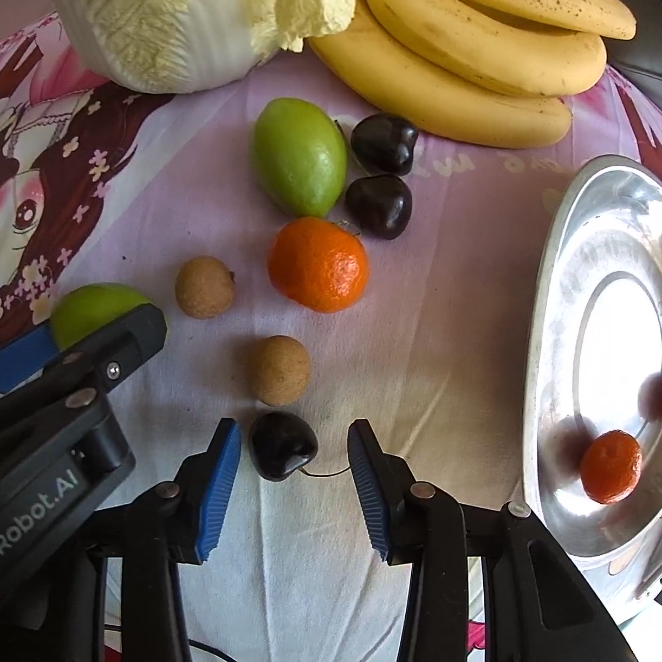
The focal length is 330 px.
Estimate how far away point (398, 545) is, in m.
0.061
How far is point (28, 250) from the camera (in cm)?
14.6
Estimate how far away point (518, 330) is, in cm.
13.0
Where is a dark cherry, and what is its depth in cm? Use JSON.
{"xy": [283, 443], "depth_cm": 12.0}
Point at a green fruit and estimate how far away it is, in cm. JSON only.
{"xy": [298, 147], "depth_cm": 10.7}
